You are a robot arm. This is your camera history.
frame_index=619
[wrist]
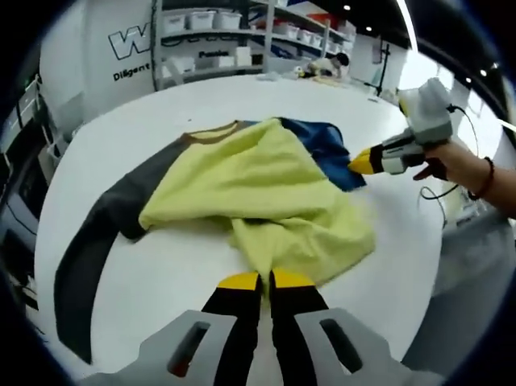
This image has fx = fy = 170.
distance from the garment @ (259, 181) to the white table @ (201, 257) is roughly 10.5 cm
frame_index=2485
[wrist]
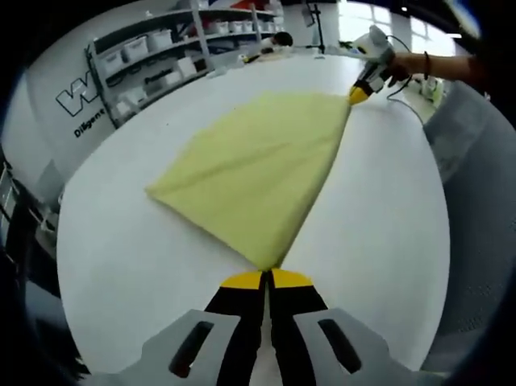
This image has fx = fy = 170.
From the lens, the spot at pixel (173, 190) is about 19.9 cm away.
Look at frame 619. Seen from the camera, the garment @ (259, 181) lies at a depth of 19.7 cm.
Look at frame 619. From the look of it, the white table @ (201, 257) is 15.6 cm from the camera.
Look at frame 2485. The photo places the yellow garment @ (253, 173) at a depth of 18.4 cm.
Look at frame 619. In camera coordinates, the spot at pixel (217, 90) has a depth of 59.5 cm.
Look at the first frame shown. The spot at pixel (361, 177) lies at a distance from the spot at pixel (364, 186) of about 1.6 cm.
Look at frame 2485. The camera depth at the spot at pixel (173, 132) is 33.9 cm.
